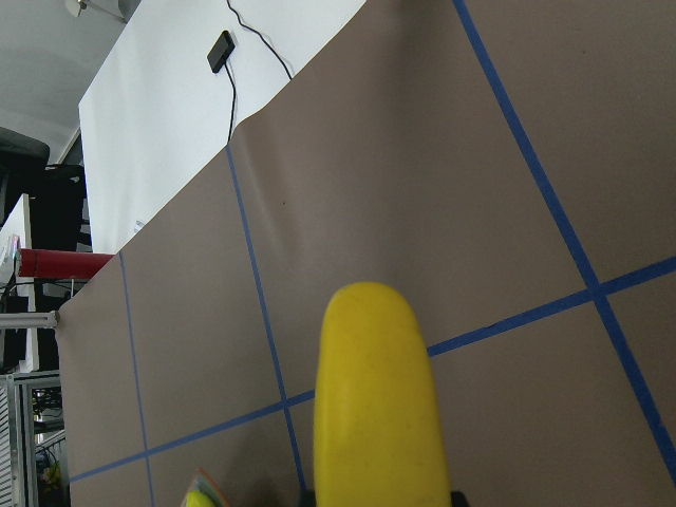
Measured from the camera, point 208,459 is 29 in away.
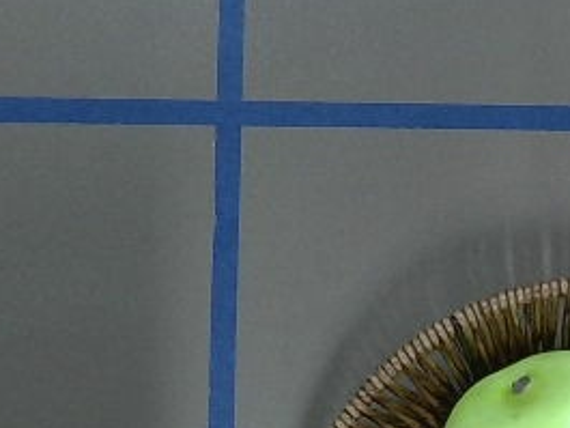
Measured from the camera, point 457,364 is 14 in away.
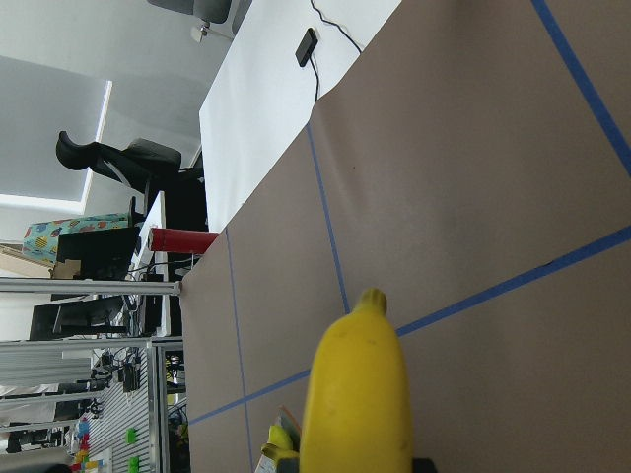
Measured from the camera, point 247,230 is 39 in away.
